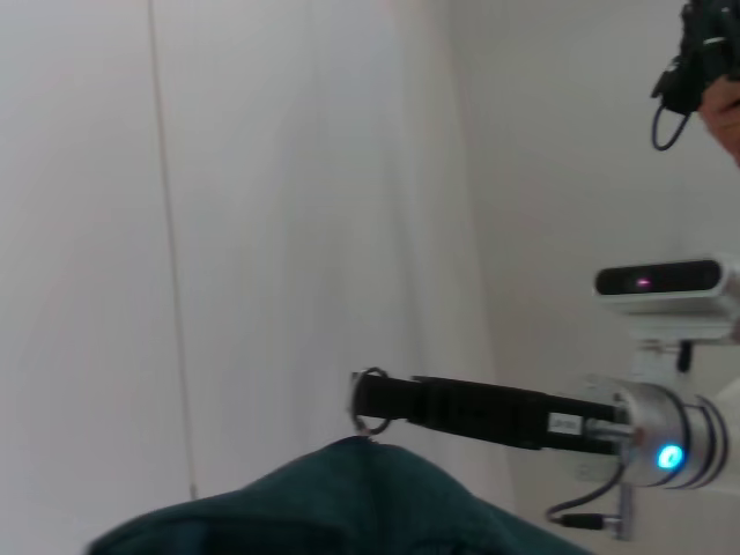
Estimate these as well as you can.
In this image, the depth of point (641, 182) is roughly 1.427m.
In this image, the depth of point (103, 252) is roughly 0.579m.
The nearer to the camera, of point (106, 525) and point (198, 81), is point (106, 525).
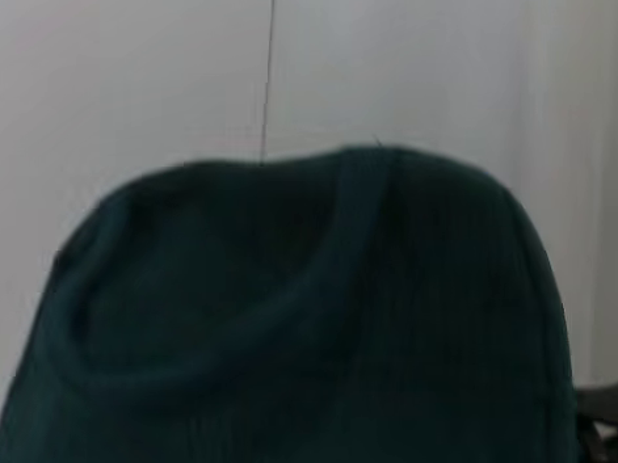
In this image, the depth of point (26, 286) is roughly 0.524m.
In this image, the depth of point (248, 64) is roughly 0.681m.
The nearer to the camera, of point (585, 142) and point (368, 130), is point (368, 130).
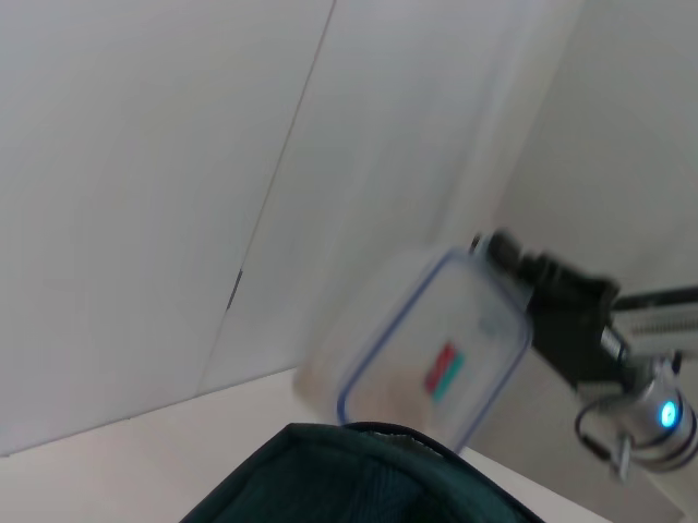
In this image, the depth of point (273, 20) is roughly 0.534m.
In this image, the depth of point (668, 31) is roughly 1.395m.
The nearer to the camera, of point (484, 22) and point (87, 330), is point (87, 330).
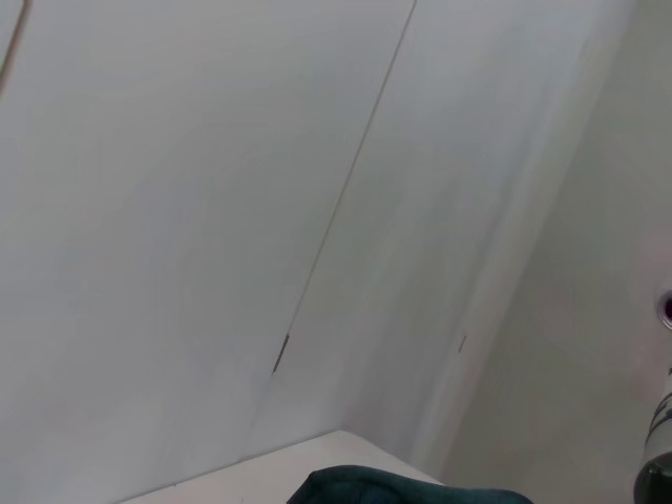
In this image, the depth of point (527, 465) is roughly 1.452m.
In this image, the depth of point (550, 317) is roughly 1.462m.
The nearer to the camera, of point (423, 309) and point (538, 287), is point (423, 309).
